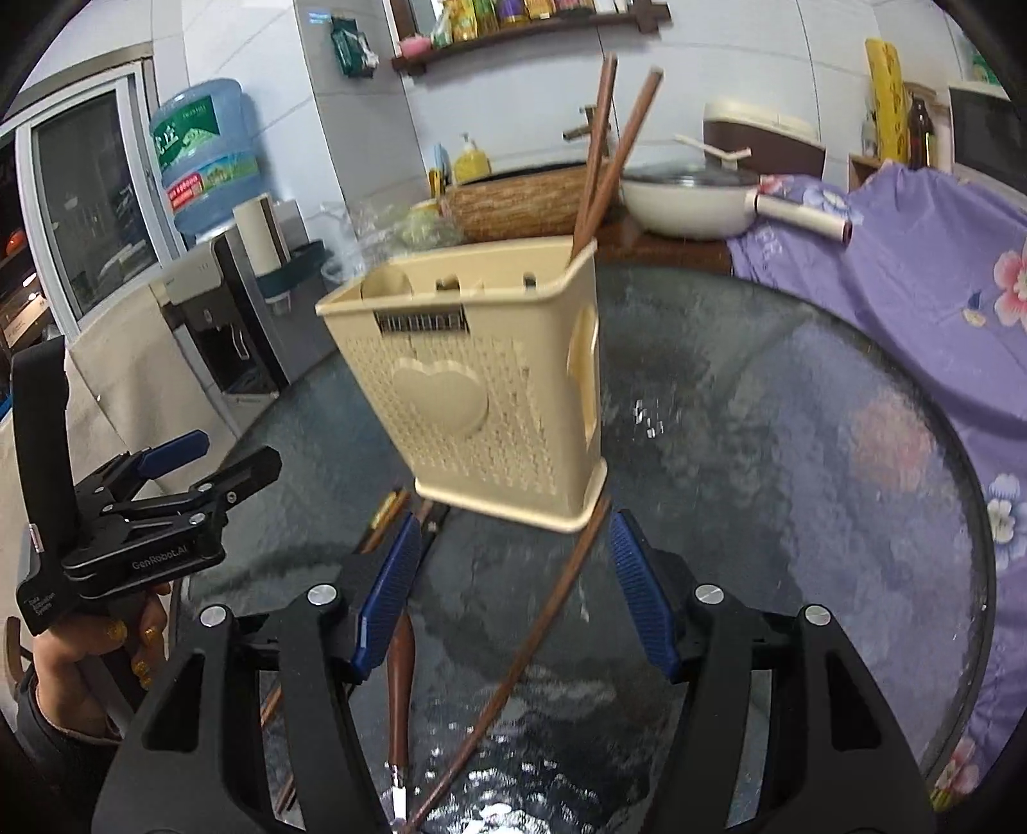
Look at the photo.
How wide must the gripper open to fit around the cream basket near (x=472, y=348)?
About 13.5 cm, judging by the image.
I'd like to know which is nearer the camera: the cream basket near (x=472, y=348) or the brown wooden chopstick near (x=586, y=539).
Going with the cream basket.
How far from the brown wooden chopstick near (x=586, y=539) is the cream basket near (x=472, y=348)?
About 13.2 cm apart.
